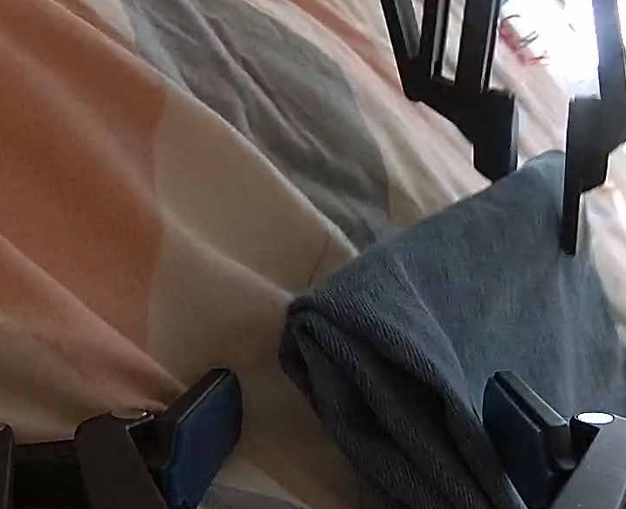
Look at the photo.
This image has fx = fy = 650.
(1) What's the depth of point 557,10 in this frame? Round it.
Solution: approx. 228 cm
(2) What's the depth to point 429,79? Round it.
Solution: approx. 22 cm
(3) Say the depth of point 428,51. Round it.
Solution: approx. 22 cm
